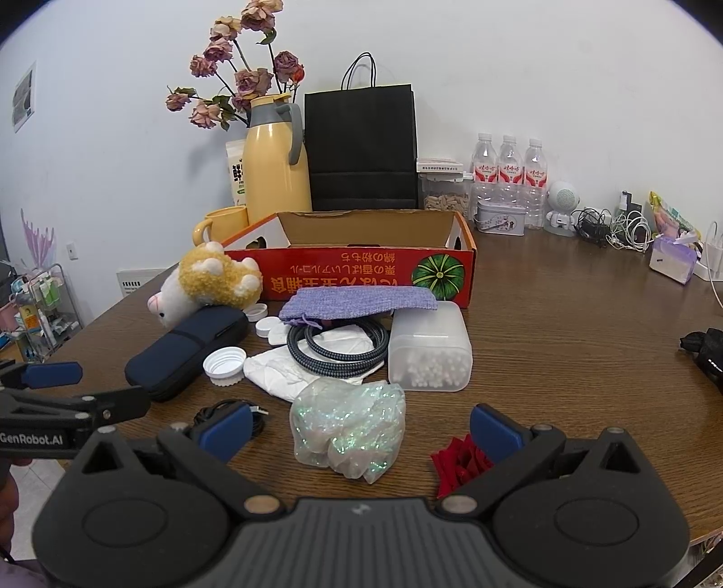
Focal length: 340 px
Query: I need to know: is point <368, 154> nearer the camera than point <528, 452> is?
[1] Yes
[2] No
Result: 2
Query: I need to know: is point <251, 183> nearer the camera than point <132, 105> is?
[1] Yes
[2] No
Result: 1
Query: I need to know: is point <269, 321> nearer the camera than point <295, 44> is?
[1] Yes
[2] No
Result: 1
